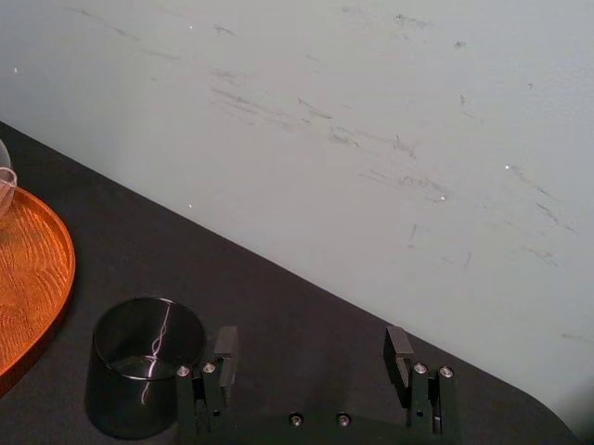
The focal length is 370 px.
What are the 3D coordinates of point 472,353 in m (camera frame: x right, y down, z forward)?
(0.206, 0.149, 0.431)

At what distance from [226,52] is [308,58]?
0.296 ft

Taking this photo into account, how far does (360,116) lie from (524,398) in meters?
0.363

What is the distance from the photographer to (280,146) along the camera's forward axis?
40.5cm

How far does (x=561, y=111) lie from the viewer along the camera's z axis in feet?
1.048

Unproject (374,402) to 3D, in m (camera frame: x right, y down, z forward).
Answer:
(0.066, 0.153, 0.317)

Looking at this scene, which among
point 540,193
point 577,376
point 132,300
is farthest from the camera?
point 577,376

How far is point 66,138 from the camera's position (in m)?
0.486

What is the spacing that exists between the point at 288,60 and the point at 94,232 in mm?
267

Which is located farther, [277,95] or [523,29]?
[277,95]

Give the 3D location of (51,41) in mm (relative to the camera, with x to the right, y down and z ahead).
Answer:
(-302, -228, 441)

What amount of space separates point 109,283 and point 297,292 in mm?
193

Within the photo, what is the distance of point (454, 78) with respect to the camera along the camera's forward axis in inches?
13.15

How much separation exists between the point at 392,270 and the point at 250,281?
0.162 metres

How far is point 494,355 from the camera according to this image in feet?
1.391

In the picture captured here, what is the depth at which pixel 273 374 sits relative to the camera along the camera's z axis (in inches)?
12.01

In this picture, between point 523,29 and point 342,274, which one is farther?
point 342,274

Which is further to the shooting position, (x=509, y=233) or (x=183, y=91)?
(x=183, y=91)

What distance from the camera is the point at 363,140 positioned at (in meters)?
0.378

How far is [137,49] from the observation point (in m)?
0.413

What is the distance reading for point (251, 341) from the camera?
0.327 meters

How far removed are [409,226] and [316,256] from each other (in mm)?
115

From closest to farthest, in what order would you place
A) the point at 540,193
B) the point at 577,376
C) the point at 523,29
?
the point at 523,29, the point at 540,193, the point at 577,376
